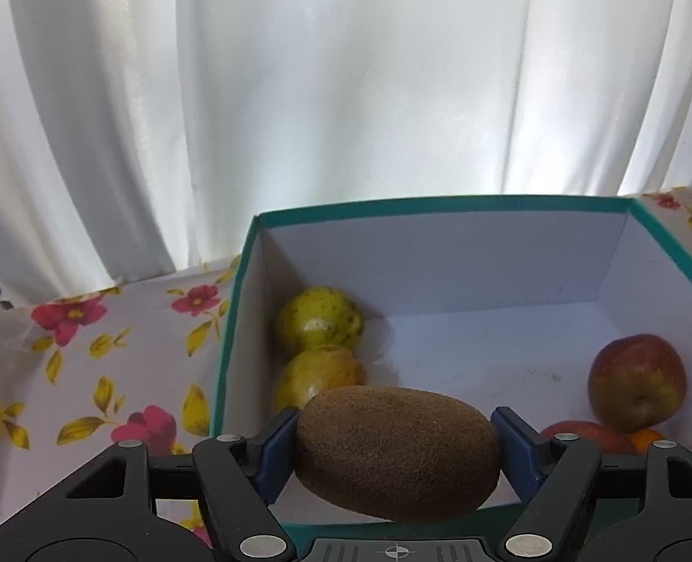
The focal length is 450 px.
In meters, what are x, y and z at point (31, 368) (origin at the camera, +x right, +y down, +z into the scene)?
(-0.298, 0.076, 0.342)

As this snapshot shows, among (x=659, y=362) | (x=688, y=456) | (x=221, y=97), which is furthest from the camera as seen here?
(x=221, y=97)

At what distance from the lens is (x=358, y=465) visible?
0.113 metres

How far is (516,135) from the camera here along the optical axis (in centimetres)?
42.9

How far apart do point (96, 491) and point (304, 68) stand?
1.112ft

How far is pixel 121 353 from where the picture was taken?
358 millimetres

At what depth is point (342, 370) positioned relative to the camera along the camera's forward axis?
9.96 inches

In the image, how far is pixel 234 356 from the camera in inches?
8.70

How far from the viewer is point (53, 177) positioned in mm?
364

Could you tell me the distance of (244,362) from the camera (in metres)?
0.238

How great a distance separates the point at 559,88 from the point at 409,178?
7.26 inches

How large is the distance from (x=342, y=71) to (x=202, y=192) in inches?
6.23

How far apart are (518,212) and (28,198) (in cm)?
46.0

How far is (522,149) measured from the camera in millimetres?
442

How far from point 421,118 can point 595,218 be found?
18.3 centimetres

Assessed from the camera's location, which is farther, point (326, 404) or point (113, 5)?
point (113, 5)

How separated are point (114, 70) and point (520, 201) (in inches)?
12.73

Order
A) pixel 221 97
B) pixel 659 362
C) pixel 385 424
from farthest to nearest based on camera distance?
pixel 221 97 → pixel 659 362 → pixel 385 424

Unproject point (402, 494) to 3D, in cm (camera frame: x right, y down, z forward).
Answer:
(1.4, 5.7, 10.9)

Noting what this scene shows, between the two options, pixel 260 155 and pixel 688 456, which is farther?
pixel 260 155

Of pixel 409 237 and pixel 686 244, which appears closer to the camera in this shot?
pixel 409 237

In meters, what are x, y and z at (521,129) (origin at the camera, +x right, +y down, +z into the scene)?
(0.177, -0.160, 0.423)

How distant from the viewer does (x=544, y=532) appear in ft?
0.190
